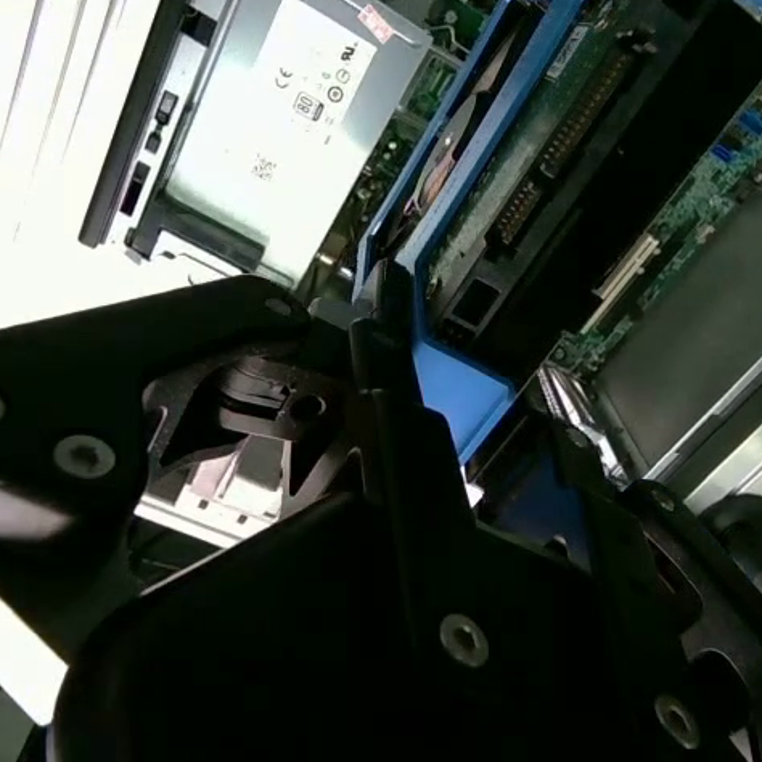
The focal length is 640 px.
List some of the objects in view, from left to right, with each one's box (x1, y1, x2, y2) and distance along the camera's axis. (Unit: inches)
1. green circuit board: [333, 117, 423, 244]; 16.5 in
2. green circuit board: [405, 51, 457, 127]; 15.7 in

